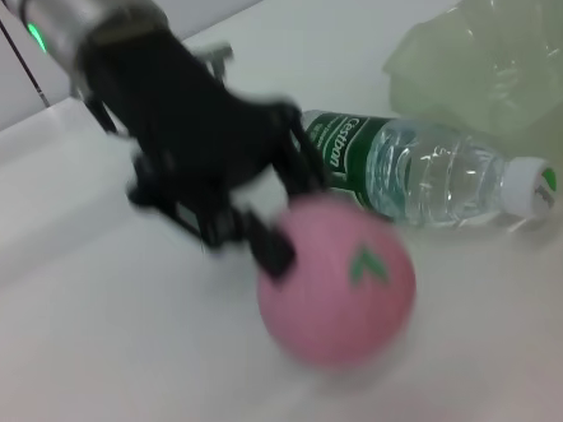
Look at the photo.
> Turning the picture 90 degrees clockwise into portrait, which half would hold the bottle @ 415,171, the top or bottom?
bottom
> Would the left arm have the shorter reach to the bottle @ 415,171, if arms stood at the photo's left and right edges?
no
